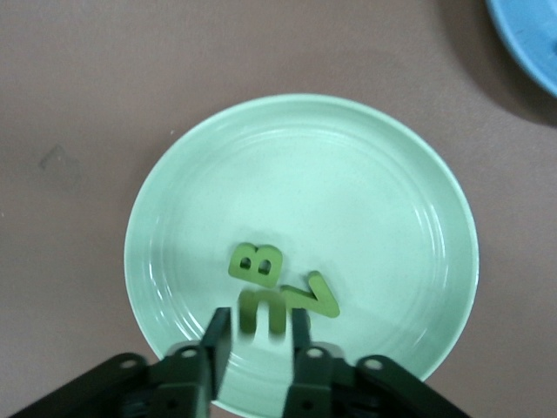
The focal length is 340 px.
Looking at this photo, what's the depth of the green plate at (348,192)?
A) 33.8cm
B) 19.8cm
B
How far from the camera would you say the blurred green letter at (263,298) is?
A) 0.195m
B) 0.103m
A
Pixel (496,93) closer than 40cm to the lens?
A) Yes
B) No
A
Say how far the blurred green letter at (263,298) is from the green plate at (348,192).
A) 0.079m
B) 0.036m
A
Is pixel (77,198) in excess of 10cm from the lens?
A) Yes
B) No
A
